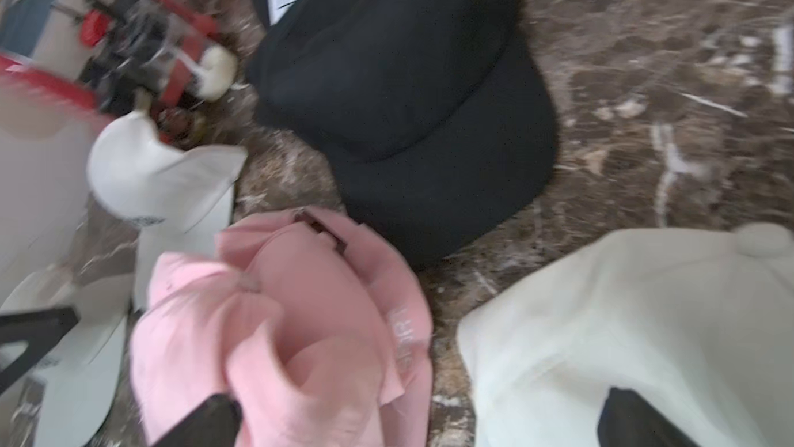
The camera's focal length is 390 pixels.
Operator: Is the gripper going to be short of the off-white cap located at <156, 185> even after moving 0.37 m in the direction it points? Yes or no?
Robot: no
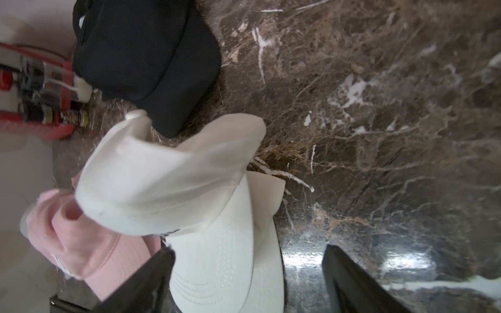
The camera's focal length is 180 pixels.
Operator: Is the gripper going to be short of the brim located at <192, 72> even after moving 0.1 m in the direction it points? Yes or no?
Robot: yes
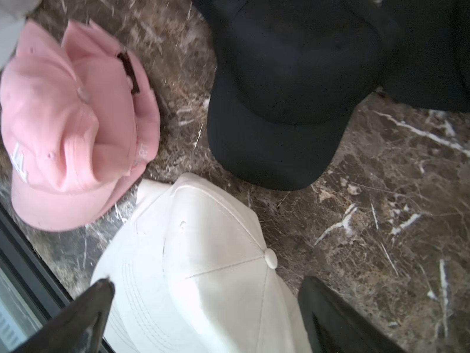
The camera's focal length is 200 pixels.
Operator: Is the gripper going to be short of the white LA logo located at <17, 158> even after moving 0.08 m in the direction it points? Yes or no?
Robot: yes
